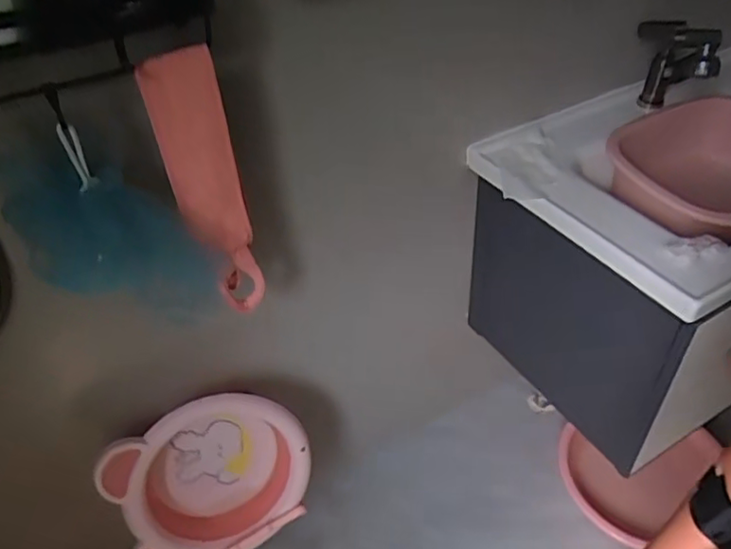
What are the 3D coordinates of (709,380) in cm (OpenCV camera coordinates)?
(61.6, 19.1, 107.9)

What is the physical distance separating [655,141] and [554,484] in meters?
0.865

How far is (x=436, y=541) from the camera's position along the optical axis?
1400mm

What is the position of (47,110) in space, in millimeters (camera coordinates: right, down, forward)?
(-313, -162, 593)

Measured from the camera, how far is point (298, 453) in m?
1.084

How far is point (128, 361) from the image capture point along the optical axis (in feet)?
3.911

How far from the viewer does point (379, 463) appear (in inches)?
56.87

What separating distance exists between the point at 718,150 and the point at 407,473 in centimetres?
98.7

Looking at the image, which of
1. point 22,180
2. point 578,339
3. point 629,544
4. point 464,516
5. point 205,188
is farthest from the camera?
point 464,516

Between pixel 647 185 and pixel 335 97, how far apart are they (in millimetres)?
592

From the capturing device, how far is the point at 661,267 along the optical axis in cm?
84.5

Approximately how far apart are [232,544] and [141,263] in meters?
0.572

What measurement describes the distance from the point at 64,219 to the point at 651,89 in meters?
1.073

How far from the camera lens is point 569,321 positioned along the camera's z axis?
1067 mm

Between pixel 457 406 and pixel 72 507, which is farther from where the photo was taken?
pixel 457 406

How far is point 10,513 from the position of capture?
1.206m

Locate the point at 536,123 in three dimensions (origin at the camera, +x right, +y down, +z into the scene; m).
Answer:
(0.326, -0.288, 1.150)

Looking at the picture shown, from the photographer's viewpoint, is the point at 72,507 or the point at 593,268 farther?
the point at 72,507

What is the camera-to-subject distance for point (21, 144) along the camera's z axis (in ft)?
1.997

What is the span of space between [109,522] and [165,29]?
108.7cm

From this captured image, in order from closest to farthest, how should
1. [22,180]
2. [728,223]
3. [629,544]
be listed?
[22,180], [728,223], [629,544]

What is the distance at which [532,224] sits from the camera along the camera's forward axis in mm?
1023

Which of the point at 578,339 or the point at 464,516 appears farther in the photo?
the point at 464,516
